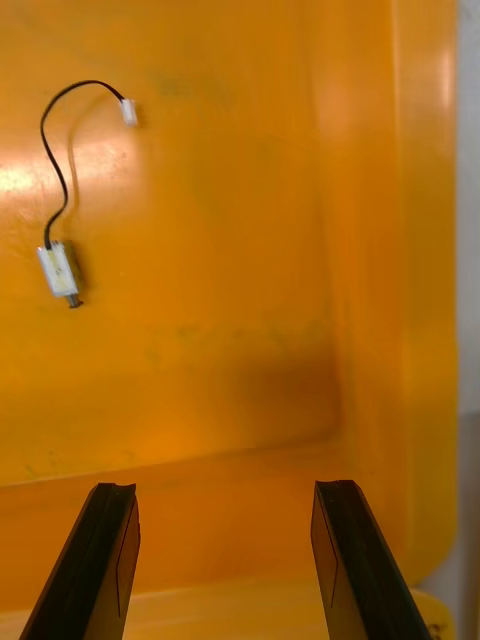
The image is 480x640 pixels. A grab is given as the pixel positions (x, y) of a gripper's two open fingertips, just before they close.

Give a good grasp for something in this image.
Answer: [[26, 272], [102, 256]]

